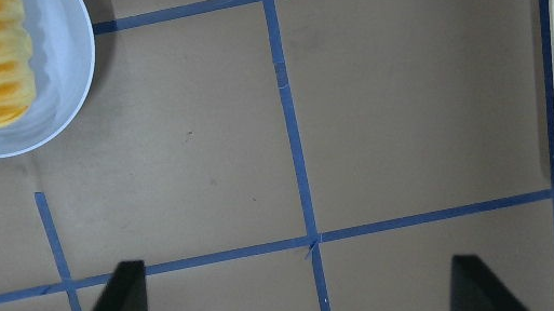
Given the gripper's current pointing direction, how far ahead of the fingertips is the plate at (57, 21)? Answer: 287 millimeters
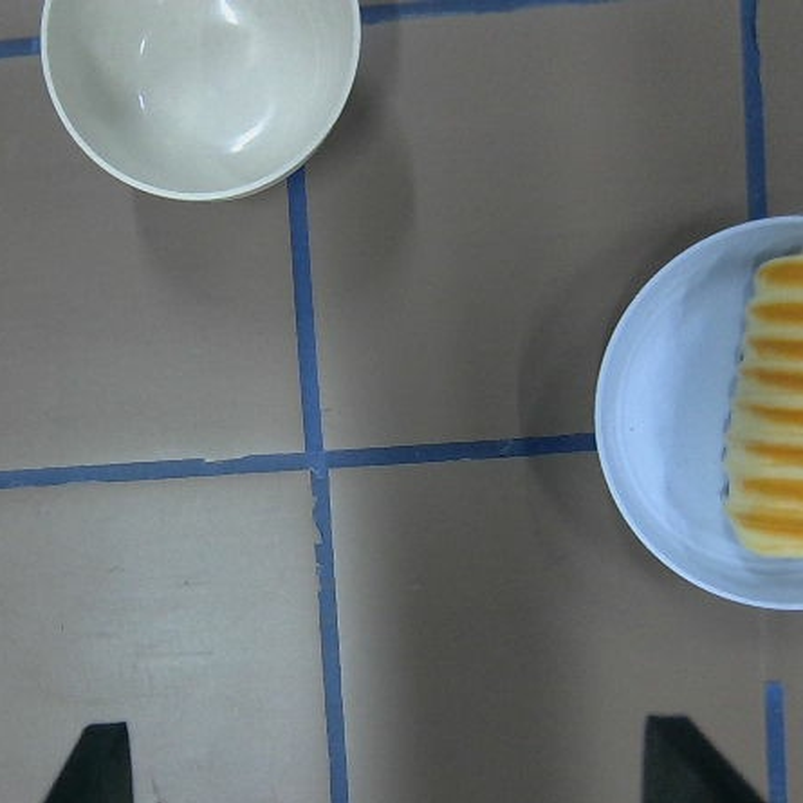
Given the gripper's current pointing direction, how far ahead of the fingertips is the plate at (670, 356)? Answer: 299 millimeters
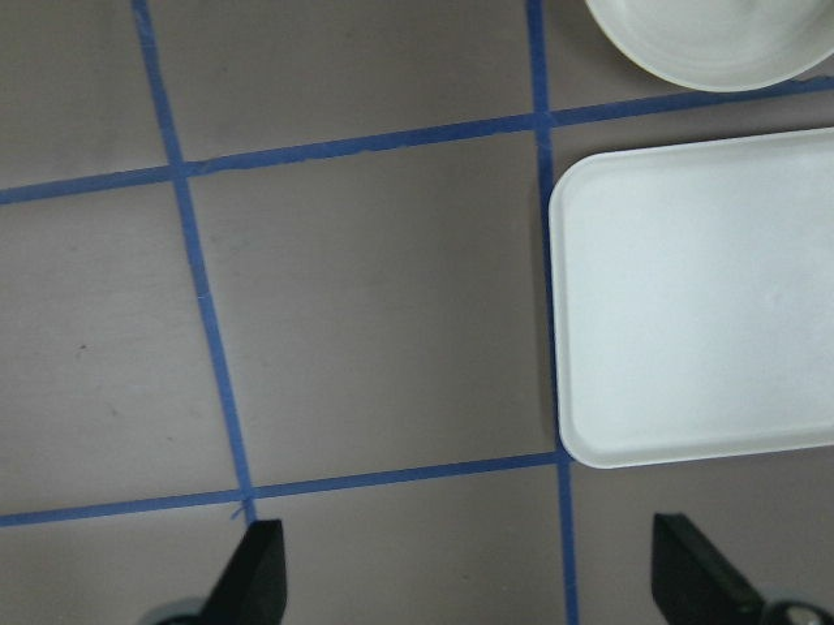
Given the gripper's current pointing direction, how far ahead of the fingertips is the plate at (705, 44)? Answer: 237 millimeters
